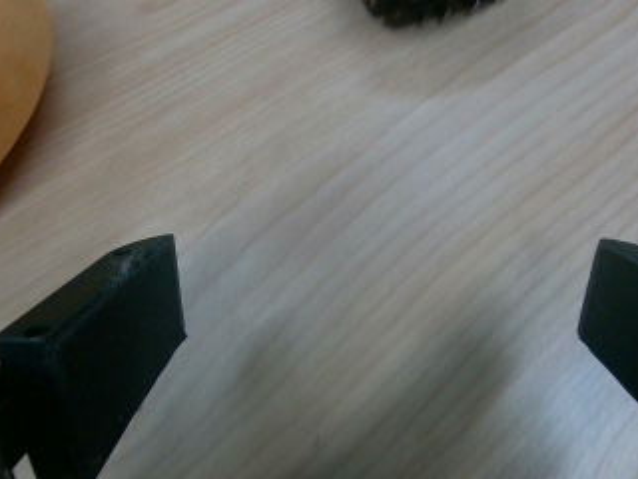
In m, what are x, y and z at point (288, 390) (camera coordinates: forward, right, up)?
(0.116, -0.008, -0.040)

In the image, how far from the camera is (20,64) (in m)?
0.127

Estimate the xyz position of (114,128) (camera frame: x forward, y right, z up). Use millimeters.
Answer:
(151, -70, 38)

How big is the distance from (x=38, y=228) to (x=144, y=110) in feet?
0.168

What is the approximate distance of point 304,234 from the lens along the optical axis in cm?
13.2

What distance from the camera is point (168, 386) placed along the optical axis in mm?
119

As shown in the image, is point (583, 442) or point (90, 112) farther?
point (90, 112)

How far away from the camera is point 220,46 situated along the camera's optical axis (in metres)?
0.161

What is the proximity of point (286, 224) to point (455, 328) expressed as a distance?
58 millimetres

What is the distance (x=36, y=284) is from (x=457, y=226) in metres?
0.127

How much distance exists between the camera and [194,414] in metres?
0.116

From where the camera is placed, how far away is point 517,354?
11.5 centimetres

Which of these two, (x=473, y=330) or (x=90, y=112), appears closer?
(x=473, y=330)

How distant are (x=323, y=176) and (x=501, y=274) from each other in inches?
2.42

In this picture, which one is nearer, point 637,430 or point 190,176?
point 637,430

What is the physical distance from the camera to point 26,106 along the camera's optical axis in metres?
0.131

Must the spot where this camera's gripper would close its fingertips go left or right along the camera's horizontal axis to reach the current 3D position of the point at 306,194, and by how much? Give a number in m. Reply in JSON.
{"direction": "left", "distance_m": 0.019}

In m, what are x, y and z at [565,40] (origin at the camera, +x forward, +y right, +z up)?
(0.152, 0.090, 0.072)

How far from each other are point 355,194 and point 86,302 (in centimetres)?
8.6

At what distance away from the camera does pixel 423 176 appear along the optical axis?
136 millimetres

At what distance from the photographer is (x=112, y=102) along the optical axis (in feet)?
0.509

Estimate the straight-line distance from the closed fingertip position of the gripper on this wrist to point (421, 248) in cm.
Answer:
2.2

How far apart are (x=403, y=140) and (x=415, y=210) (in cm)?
2.5

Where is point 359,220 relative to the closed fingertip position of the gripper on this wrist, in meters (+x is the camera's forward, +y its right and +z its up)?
(0.019, -0.003, 0.013)

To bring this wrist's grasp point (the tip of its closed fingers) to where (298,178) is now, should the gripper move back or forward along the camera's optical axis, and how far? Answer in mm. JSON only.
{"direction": "forward", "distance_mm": 26}
